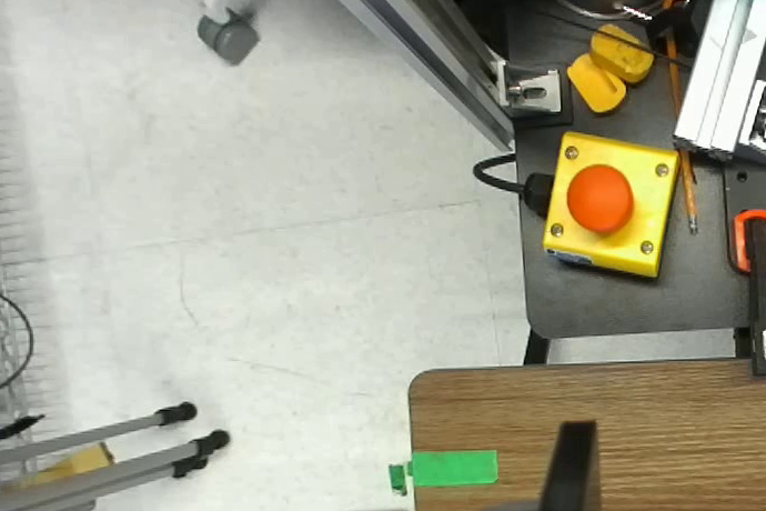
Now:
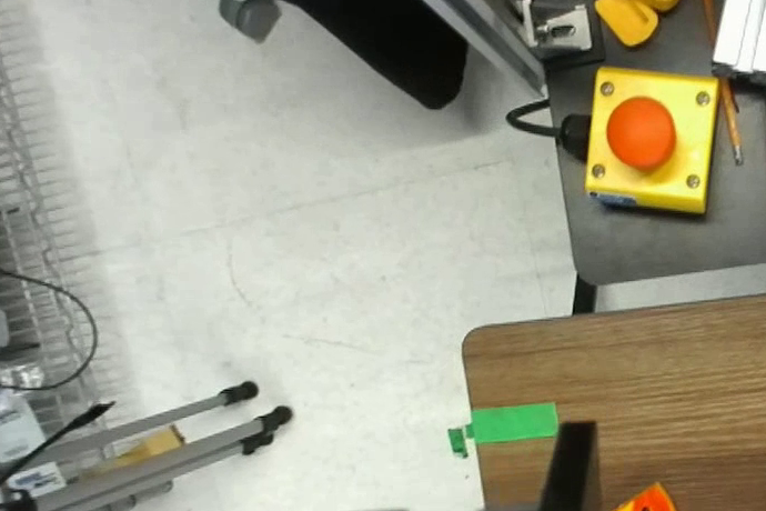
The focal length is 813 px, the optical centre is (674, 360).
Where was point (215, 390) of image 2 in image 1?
[152, 409]
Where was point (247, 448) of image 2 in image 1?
[178, 471]
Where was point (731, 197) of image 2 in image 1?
[683, 263]
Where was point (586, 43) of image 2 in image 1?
[556, 106]
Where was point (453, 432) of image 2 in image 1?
[394, 469]
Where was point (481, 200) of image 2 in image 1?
[443, 239]
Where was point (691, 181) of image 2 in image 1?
[645, 247]
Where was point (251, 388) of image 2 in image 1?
[189, 409]
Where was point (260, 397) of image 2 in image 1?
[197, 419]
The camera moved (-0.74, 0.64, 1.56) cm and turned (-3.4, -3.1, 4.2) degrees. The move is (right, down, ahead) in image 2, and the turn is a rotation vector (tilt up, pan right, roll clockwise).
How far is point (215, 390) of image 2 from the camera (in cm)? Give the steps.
In image 1: (152, 409)
Lens distortion: small
With the camera's turn undone = (152, 409) rotated by (3.4, 3.1, -4.2) degrees = (217, 395)
Shift in y = 395 - 390 = 5 px, too small to triangulate
Depth by eye ~ 130.7 cm
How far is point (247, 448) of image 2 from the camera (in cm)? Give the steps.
In image 1: (178, 471)
Lens distortion: small
With the camera's turn undone = (178, 471) rotated by (3.4, 3.1, -4.2) degrees = (247, 453)
Shift in y = 453 - 448 = 5 px, too small to triangulate
Depth by eye ~ 125.2 cm
